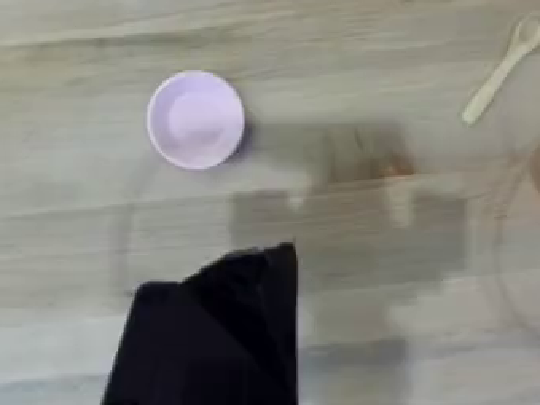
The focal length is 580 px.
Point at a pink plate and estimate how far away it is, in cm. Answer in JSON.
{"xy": [193, 120], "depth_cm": 47.5}
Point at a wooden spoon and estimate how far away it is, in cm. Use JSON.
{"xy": [505, 66], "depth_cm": 48.7}
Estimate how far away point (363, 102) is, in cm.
48.4
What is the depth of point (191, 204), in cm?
48.3
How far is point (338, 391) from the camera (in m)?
0.494
